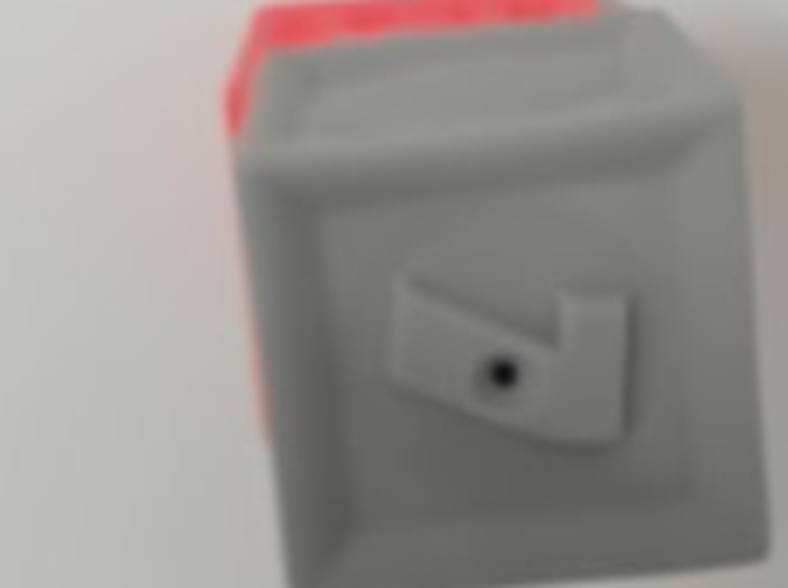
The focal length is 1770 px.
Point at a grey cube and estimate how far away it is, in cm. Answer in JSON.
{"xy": [499, 218], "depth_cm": 18.7}
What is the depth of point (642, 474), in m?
0.194
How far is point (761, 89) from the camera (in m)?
0.291
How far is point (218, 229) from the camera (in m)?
0.298
